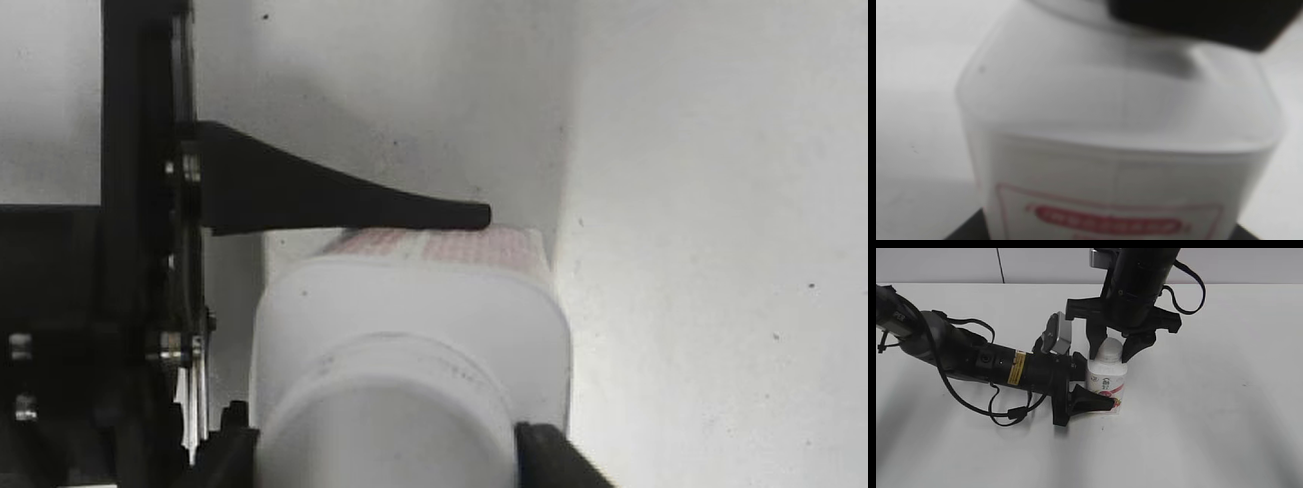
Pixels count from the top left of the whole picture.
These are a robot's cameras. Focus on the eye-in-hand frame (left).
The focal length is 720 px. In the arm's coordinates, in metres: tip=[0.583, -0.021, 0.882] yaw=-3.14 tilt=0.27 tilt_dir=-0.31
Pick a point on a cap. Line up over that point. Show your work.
Cap: at (387, 481)
Where the gripper would land: (390, 481)
Offset right in the image ≈ 0.005 m
Offset up in the image ≈ 0.012 m
Image right, in the arm's axes = (cos(yaw), sin(yaw)) = (cos(-3.14), sin(-3.14)) = (-1.000, -0.002)
Image up, in the arm's axes = (-sin(yaw), cos(yaw)) = (0.002, -1.000)
Move = offset right * image right + offset up * image up = 0.005 * (-1.000, -0.002) + 0.012 * (0.002, -1.000) = (-0.005, -0.012) m
New position = tip + move = (0.583, -0.021) + (-0.005, -0.012) = (0.578, -0.033) m
Distance to move = sqrt((-0.005)^2 + (-0.012)^2) = 0.013 m
Already lined up (within 0.02 m)? 0.013 < 0.02, so yes
